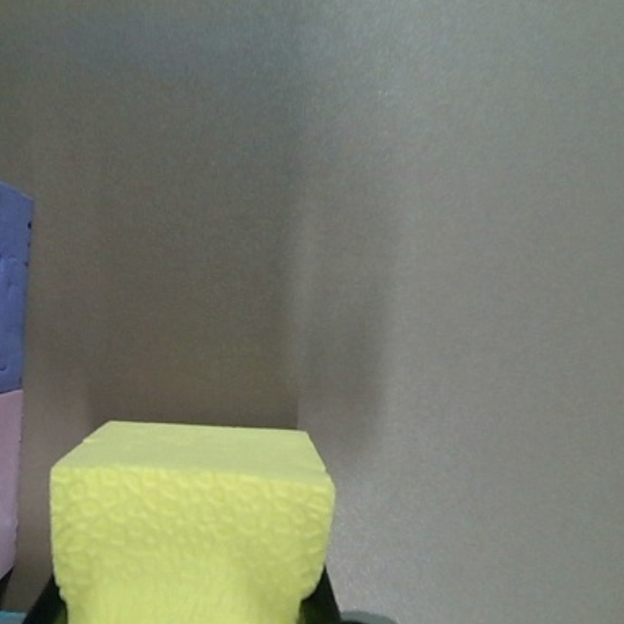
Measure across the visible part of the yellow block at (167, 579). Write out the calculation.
Actual span ≈ 5.5 cm
Opposite edges: (57, 579), (317, 579)
Apparent span = 317 - 57 = 260 px
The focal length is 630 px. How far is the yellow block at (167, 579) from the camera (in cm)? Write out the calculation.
Depth = focal length * actual span / apparent span = 630 * 5.5 / 260 = 13.3 cm
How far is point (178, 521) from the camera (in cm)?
13.0
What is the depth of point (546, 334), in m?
0.20
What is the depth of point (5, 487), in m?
0.20
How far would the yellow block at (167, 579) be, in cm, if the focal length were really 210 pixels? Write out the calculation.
Depth = focal length * actual span / apparent span = 210 * 5.5 / 260 = 4.4 cm
